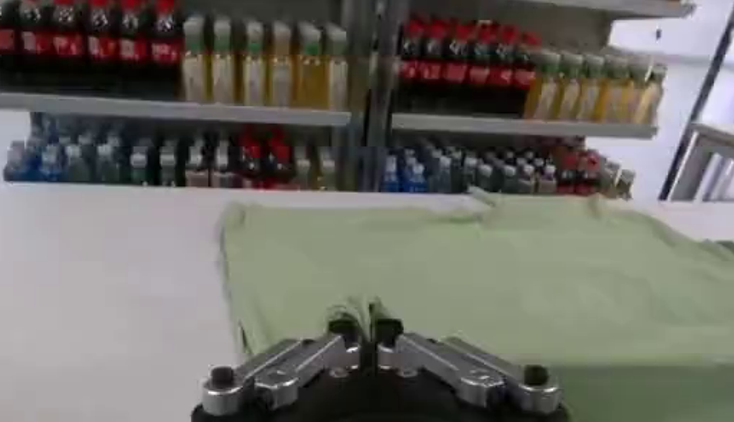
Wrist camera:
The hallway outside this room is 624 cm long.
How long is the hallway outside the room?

624 cm

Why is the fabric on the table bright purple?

It isn't purple; it's light green.

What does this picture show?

A robotic gripper holds light green fabric on a white table in front of shelves stocked with bottled drinks.

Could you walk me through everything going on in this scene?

A metal and black gripper is pinching a piece of light green fabric that lies spread over a white surface. Behind it, shelves hold rows of bottles, including dark ones with red caps and labels and others filled with yellow liquid.

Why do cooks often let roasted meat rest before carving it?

Resting helps the meat keep more of its juices when it is cut.

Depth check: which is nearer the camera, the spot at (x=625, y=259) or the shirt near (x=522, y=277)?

shirt near (x=522, y=277)

